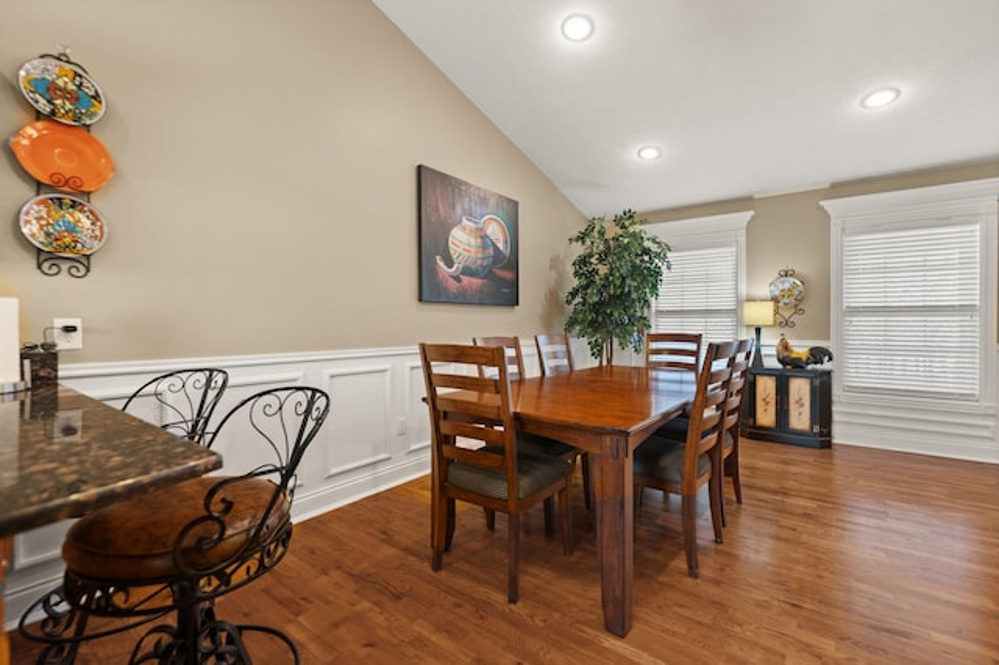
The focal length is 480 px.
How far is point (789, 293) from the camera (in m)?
4.379
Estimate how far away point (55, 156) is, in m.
1.829
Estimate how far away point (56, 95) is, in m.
1.809
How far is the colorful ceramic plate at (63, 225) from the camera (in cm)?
184.1
